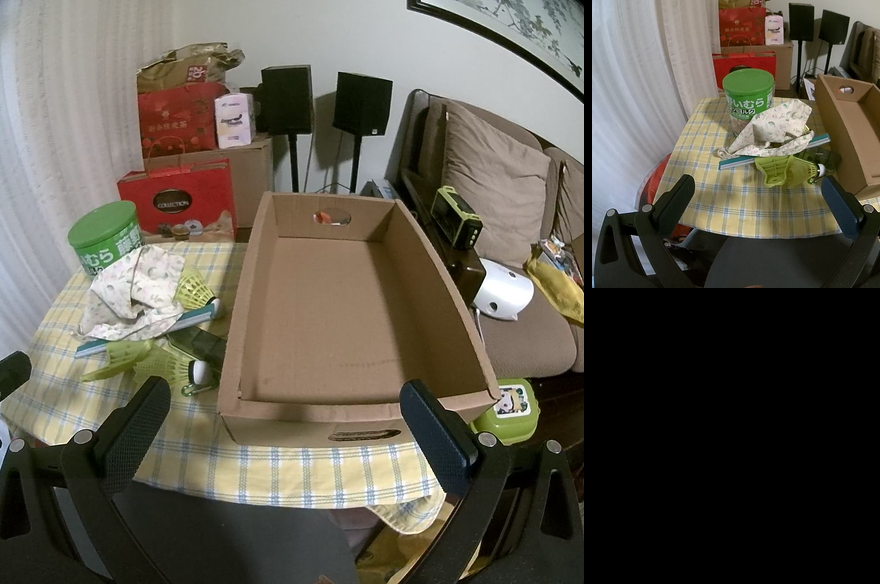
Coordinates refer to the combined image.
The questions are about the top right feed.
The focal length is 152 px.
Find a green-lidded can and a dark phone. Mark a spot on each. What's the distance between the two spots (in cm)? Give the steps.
Green-lidded can: pixel (748, 97), depth ≈ 26.1 cm
Dark phone: pixel (822, 157), depth ≈ 28.1 cm
Offset in the image plane ≈ 18.3 cm
Depth offset = 28.1 − 26.1 = 2.0 cm
Distance = √(offset in the image plane² + depth offset²) = √(18.3² + 2.0²) = 18.4 cm
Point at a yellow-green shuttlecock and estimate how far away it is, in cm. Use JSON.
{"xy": [804, 171], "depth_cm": 26.0}
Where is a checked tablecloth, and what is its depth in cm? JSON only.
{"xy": [734, 195], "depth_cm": 24.0}
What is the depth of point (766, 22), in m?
0.594
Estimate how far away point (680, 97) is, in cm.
42.7
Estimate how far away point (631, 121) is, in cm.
33.7
